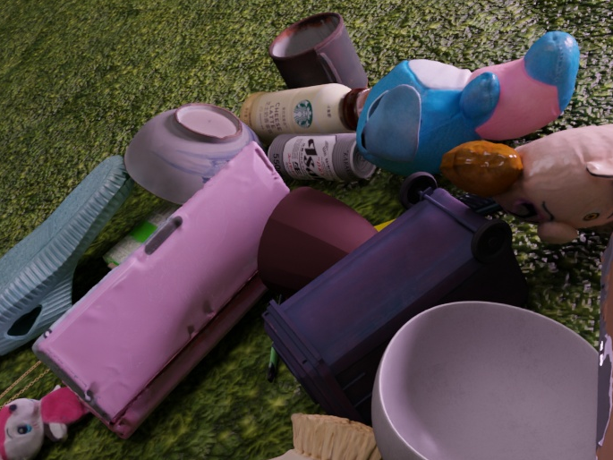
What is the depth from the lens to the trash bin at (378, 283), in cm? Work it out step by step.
Edges: (294, 377), (503, 221)
Actual size across the line of sight ≈ 17.5 cm
Size in pixels = √((503 − 294)² + (377 − 221)²) = 261 px
Focal length ≈ 820 px
Distance = focal length × actual size ÷ size in pixels = 820 × 17.5 ÷ 261 = 55.0 cm
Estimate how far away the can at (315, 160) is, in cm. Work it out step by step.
Edges: (274, 166), (373, 164)
Actual size across the line of sight ≈ 9.4 cm
Size in pixels = √((373 − 274)² + (166 − 164)²) = 99 px
Distance = focal length × actual size ÷ size in pixels = 820 × 9.4 ÷ 99 = 77.9 cm
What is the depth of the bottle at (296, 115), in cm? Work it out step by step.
Edges: (239, 118), (363, 104)
Actual size across the line of sight ≈ 12.5 cm
Size in pixels = √((363 − 239)² + (118 − 104)²) = 125 px
Distance = focal length × actual size ÷ size in pixels = 820 × 12.5 ÷ 125 = 82.0 cm
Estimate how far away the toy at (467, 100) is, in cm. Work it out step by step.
Edges: (356, 128), (575, 83)
Actual size across the line of sight ≈ 19.1 cm
Size in pixels = √((575 − 356)² + (128 − 83)²) = 224 px
Distance = focal length × actual size ÷ size in pixels = 820 × 19.1 ÷ 224 = 69.9 cm
